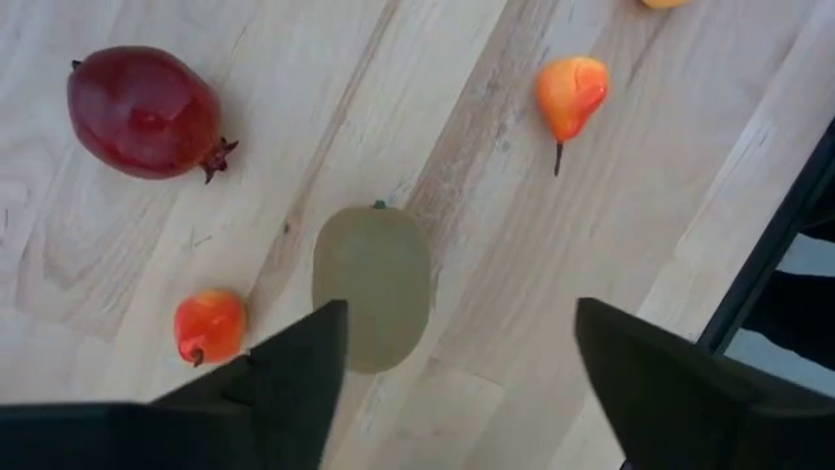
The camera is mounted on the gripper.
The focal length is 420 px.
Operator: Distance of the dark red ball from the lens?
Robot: 0.140 m
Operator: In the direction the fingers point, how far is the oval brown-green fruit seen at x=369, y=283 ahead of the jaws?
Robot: 0.047 m
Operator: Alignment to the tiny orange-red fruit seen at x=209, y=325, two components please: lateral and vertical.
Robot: left by 0.098 m, down by 0.038 m
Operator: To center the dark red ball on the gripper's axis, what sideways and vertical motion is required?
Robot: left by 0.102 m, up by 0.048 m
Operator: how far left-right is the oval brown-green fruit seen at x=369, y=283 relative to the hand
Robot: left by 0.029 m
